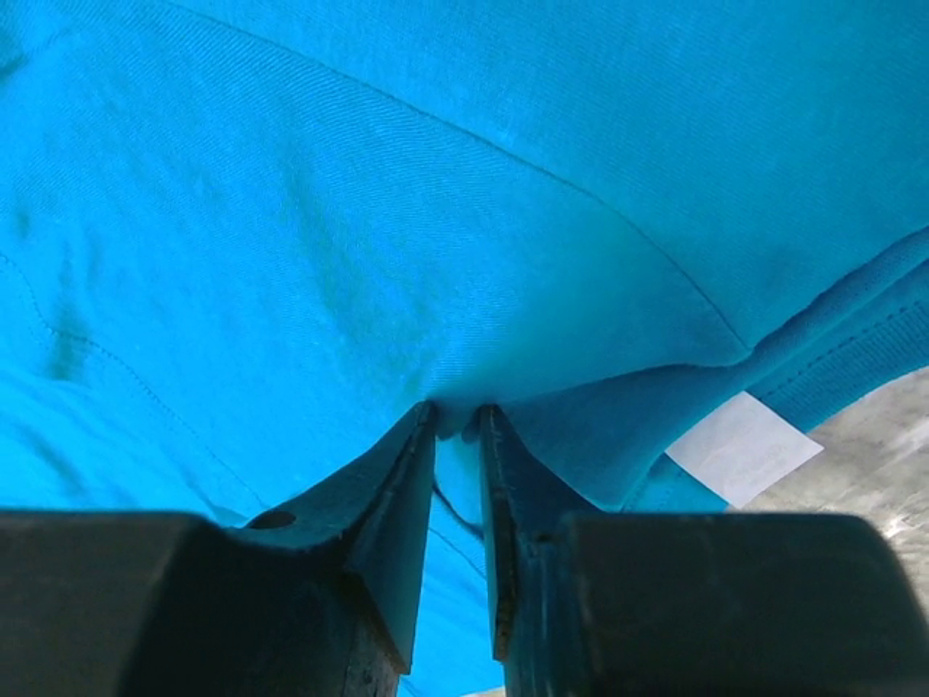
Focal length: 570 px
Question: Suppose a camera move to centre the cloth seen at [292, 221] is too small. Which side of centre will the cloth seen at [292, 221] still be on, right or left?
Answer: Left

Question: Which way should the wrist camera pan, right or left, to push the white tag seen at [743, 449] out of the image soonest?
Answer: Left

